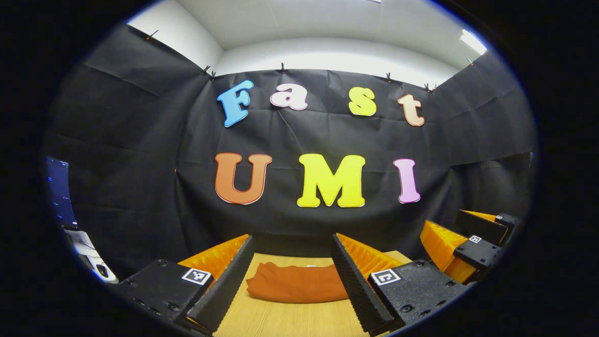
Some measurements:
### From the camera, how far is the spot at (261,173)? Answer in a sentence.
From where the picture was taken, the spot at (261,173) is about 83.5 centimeters away.

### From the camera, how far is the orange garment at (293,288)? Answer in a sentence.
From where the picture was taken, the orange garment at (293,288) is about 50.7 centimeters away.

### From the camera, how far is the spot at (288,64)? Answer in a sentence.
From where the picture was taken, the spot at (288,64) is about 101.9 centimeters away.

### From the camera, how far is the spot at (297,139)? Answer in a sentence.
From where the picture was taken, the spot at (297,139) is about 86.0 centimeters away.

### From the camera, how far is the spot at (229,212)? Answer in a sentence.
From where the picture was taken, the spot at (229,212) is about 80.9 centimeters away.

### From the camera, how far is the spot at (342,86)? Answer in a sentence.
From where the picture was taken, the spot at (342,86) is about 89.7 centimeters away.

